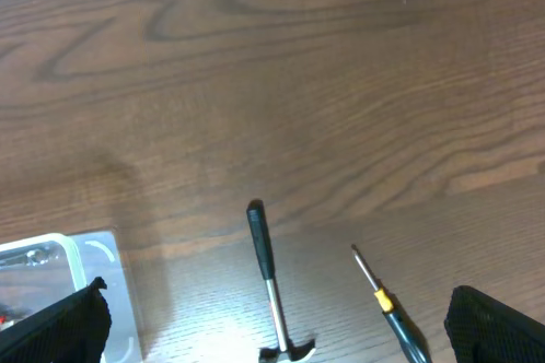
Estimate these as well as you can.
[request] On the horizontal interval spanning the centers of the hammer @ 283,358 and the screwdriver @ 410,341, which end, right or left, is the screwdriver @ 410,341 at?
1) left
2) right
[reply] 2)
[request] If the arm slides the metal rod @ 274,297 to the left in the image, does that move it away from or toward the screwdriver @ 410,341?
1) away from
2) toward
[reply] 1)
